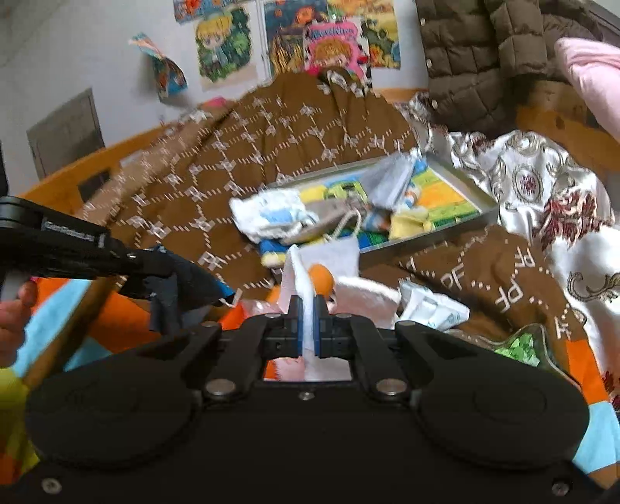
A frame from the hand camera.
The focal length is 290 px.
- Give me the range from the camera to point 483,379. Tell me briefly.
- Approximately 0.055 m.
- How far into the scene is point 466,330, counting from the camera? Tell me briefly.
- 0.247 m or so.
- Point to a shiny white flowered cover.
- 543,186
